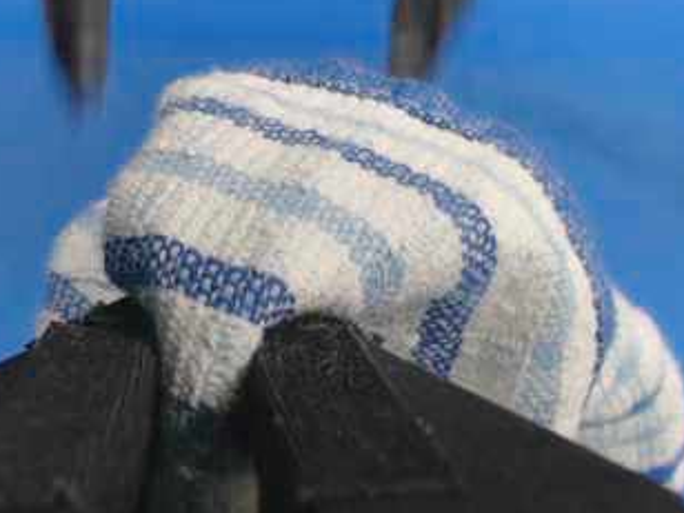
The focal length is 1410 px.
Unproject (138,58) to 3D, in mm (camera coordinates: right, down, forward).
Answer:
(-78, -76, 538)

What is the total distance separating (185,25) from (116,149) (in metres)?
0.069

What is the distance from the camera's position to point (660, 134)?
1.741 ft

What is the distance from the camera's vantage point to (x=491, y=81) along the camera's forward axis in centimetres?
54.2

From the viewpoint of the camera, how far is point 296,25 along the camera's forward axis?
0.555 m

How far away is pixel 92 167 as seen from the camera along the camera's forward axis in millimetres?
504

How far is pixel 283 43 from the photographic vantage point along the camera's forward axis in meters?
0.548

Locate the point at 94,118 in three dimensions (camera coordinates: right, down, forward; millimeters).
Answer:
(-91, -51, 518)

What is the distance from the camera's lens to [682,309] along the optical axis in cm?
48.2

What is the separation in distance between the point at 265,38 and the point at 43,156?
10.2 centimetres

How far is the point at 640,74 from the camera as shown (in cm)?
54.8

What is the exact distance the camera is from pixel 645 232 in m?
0.502

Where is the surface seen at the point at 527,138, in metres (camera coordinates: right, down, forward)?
(0.067, -0.043, 0.525)

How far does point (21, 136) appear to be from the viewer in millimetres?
511
